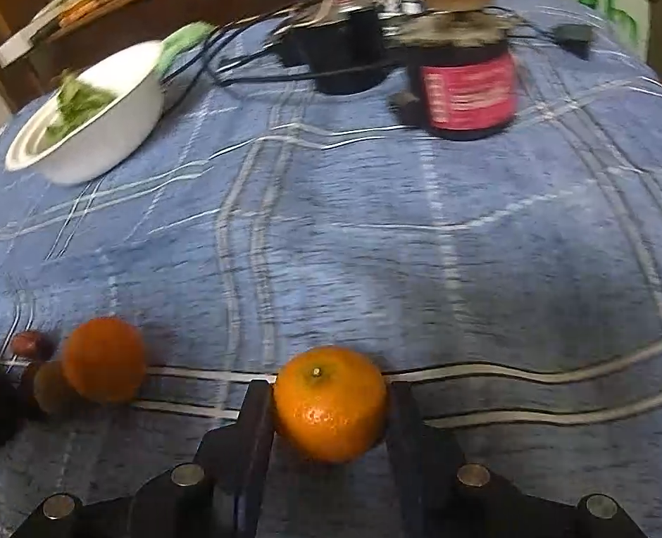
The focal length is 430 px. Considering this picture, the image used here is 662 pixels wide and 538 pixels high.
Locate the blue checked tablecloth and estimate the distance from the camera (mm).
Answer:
(474, 268), 148 mm

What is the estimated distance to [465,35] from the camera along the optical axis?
16.8cm

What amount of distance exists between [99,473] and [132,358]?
0.048 meters

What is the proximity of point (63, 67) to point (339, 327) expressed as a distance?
101.0 cm

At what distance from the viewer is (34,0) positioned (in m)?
0.831

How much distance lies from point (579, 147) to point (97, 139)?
0.926ft

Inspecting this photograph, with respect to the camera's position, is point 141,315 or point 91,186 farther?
point 91,186

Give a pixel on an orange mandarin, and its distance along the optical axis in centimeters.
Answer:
(331, 403), 10.3 centimeters

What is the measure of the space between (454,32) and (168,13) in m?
0.630

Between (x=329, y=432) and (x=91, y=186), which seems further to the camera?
(x=91, y=186)

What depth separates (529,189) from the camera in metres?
0.160

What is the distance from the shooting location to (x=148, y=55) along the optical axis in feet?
0.950

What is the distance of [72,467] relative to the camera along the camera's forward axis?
0.447ft

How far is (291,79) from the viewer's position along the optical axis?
0.929ft

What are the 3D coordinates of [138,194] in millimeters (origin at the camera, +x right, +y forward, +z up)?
(-120, 250, 48)

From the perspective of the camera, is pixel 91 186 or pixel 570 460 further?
pixel 91 186

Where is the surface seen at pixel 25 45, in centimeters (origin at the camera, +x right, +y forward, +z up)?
(-70.6, 72.5, 53.6)

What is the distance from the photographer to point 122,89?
308mm

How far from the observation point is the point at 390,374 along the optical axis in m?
0.127
